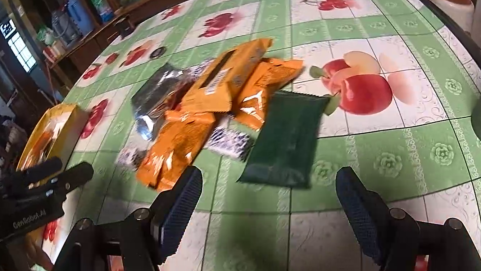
**Is the orange cracker pack @ (214, 90) located up or down from the dark green packet @ (280, 159), as seen in the picture?
(A) up
(B) down**
A

**Is the dark green packet @ (280, 159) narrow enough relative to a 2 centimeters gripper opening?
(A) Yes
(B) No**
B

